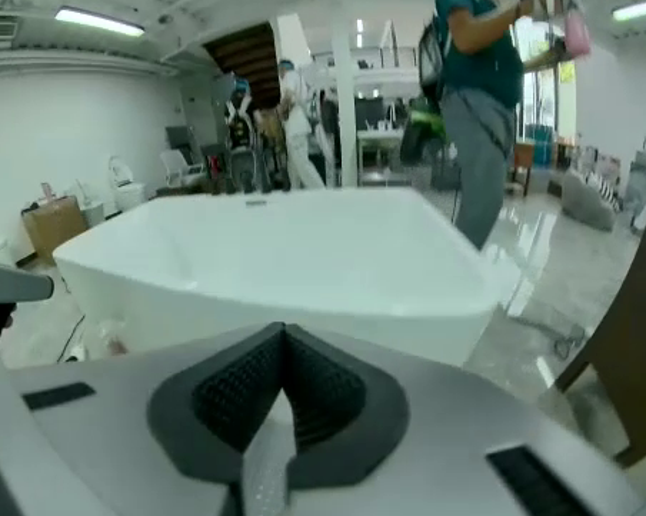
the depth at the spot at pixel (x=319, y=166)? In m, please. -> 2.53 m.
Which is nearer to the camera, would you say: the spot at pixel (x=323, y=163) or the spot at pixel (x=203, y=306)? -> The spot at pixel (x=203, y=306).
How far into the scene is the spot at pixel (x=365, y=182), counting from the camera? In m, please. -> 2.77 m.
